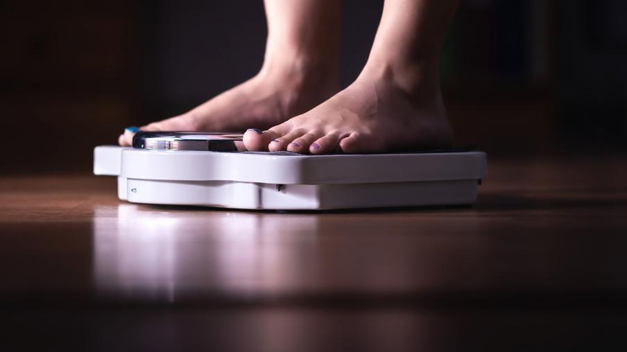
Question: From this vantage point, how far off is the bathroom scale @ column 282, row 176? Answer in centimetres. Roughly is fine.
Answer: 131 cm

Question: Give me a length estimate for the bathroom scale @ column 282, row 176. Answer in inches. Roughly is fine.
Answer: 16 in

